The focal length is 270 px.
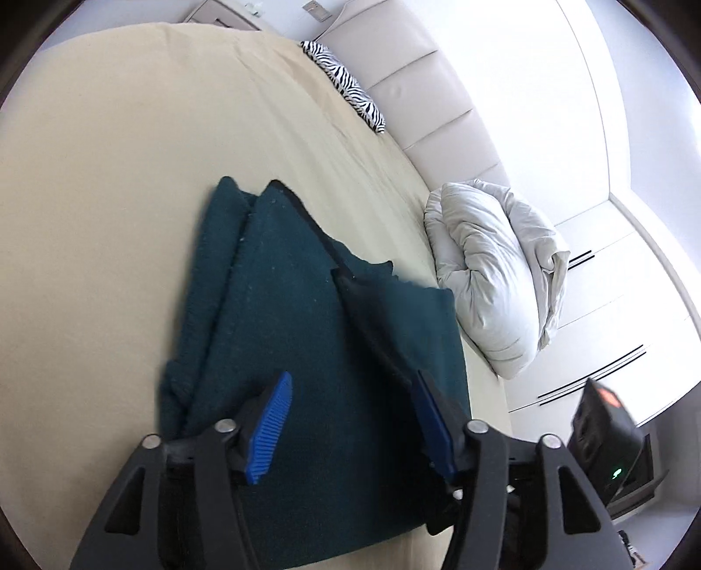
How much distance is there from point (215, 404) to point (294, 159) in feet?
0.919

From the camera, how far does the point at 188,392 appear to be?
9.3cm

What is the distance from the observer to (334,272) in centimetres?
21.6

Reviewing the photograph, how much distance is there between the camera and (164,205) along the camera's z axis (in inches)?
4.79

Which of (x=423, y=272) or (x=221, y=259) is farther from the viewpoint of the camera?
(x=423, y=272)

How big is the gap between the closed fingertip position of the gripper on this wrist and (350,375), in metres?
0.050

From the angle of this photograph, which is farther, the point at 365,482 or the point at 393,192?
the point at 393,192

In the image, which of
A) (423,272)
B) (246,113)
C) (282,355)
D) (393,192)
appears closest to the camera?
(282,355)

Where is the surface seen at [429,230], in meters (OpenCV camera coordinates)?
(0.284, -0.265, 0.914)

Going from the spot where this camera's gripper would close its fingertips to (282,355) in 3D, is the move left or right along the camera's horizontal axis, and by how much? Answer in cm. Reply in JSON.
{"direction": "left", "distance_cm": 3.7}

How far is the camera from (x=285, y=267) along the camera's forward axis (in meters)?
0.172

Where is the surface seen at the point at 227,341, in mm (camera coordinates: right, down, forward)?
(-57, 17, 115)

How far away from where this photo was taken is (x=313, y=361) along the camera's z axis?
0.161 m

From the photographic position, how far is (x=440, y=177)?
1.586 meters

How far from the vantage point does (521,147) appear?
148.0 cm

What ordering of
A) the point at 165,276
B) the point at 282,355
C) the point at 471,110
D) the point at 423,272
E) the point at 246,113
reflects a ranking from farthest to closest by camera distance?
1. the point at 471,110
2. the point at 423,272
3. the point at 246,113
4. the point at 282,355
5. the point at 165,276

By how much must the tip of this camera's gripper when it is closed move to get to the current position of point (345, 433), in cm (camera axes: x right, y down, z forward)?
(-0.3, 4.5, 2.3)

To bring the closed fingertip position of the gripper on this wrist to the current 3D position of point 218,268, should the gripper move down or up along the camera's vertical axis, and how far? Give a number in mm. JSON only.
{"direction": "up", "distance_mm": 54}

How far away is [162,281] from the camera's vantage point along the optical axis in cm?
11.0

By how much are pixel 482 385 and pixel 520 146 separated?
73.82 inches

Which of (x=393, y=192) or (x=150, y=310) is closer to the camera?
(x=150, y=310)

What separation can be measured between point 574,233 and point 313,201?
2679 mm

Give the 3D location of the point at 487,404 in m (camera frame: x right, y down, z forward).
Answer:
(0.379, 0.275, 0.639)

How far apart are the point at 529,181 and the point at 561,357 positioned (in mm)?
1414

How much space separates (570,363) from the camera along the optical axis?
4.739 feet

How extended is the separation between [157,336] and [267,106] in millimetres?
336

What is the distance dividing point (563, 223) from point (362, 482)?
112.31 inches
